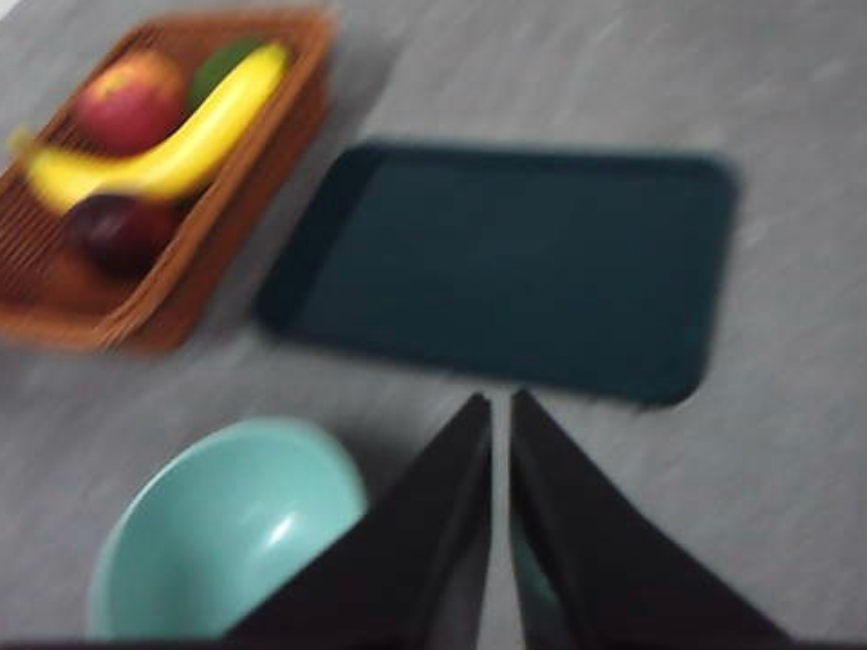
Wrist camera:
In the end effector's own frame, reaching the teal bowl at (259, 495) takes a move of 11.2 centimeters to the left, 18.6 centimeters down and 20.7 centimeters forward.
